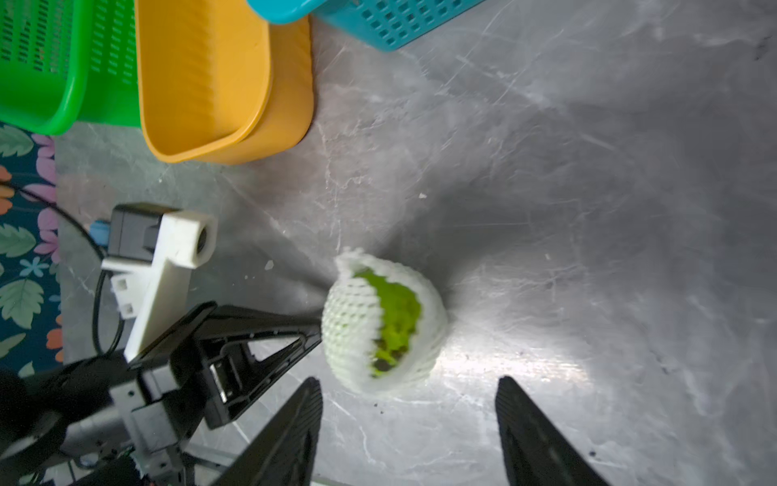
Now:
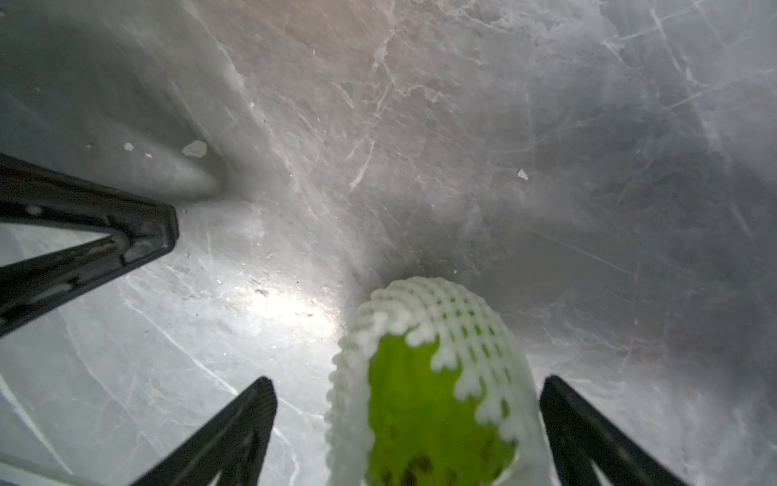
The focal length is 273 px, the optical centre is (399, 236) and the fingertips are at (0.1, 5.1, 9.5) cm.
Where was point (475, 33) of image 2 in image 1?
[366, 135]
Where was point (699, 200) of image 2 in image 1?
[552, 146]
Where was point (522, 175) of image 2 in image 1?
[422, 196]
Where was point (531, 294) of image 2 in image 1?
[461, 269]
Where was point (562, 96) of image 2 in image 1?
[426, 137]
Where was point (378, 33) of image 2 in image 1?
[323, 165]
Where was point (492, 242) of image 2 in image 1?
[421, 246]
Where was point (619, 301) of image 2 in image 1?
[526, 247]
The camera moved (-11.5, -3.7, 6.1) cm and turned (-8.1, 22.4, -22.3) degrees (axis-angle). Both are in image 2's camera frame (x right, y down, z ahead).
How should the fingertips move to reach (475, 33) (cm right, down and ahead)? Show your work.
In image 1: (366, 135)
Lens distortion: small
Corrected for the turn = (366, 135) rotated by (8.1, -22.4, 22.3) degrees = (302, 46)
Parallax in x = 302 - 475 = -173 px
Pixels from centre = 302 - 399 = -97 px
Depth = (focal length * move right - pixels from centre * move ahead) / parallax = (273 * (-11.5) - (-97) * 6.1) / (-173) = (-3139.5 - (-591.7)) / (-173) = -2547.8 / (-173) = 14.7 cm
Right of the camera ~ 4.0 cm
Down from the camera ~ -10.2 cm
From the fingertips = (right, down, depth) - fingertips = (4.0, -10.2, 14.7) - (0.1, 5.1, 9.5) = (3.9, -15.3, 5.2) cm
Between the fingers? no
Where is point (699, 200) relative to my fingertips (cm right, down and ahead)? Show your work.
In image 1: (552, 146)
Lens distortion: small
Corrected for the turn = (552, 146) rotated by (8.1, -22.4, 22.3) degrees = (464, 158)
Parallax in x = 464 - 699 = -235 px
Pixels from centre = 464 - 399 = 65 px
Depth = (focal length * move right - pixels from centre * move ahead) / parallax = (273 * (-11.5) - 65 * 6.1) / (-235) = (-3139.5 - 396.5) / (-235) = -3536 / (-235) = 15.0 cm
Right of the camera = (x - centre x) * depth / focal length = (699 - 399) * 15.0 / 273 = 16.5 cm
Down from the camera = (y - centre y) * depth / focal length = (200 - 236) * 15.0 / 273 = -2.0 cm
From the fingertips = (right, down, depth) - fingertips = (16.5, -2.0, 15.0) - (0.1, 5.1, 9.5) = (16.4, -7.1, 5.5) cm
Between the fingers? no
